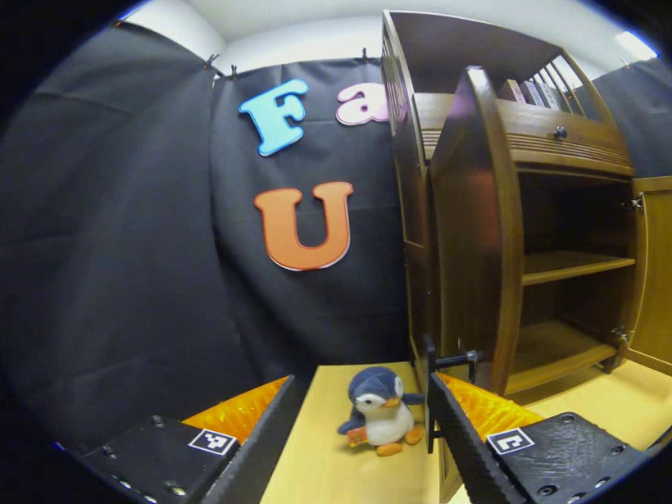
farther from camera (the surface at 423,104 vs the surface at 559,281)	the surface at 559,281
the surface at 381,82 distance to camera	31.4 inches
distance from camera to the surface at 288,398	4.6 inches
